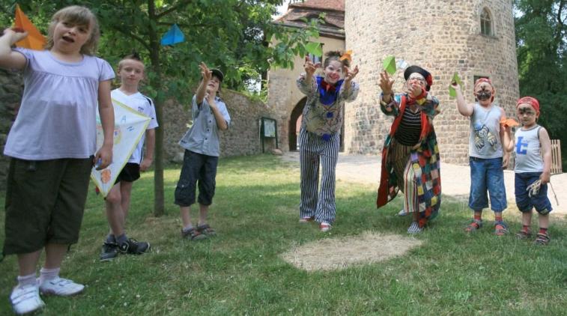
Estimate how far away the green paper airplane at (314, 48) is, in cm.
459.0
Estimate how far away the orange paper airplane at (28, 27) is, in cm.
251.0
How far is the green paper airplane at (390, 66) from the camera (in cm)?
418.8
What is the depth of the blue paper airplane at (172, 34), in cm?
432.8
